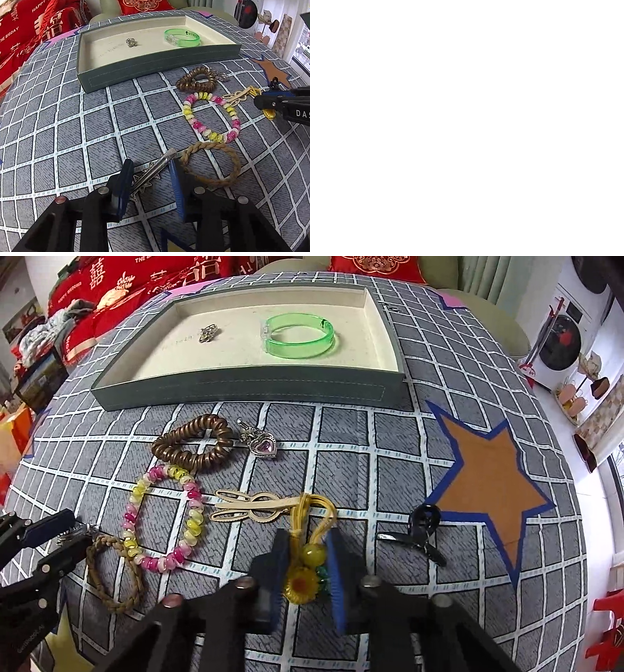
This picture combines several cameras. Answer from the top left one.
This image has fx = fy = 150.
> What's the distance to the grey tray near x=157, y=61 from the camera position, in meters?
Approximately 0.185 meters
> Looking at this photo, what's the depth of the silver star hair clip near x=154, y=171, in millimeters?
Approximately 121 millimeters
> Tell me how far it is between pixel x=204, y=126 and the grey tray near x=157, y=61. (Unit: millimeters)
Approximately 109 millimeters
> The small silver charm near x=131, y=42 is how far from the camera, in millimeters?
Approximately 248 millimeters
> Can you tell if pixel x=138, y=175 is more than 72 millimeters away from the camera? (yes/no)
Yes
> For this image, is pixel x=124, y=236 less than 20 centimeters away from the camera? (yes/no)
Yes
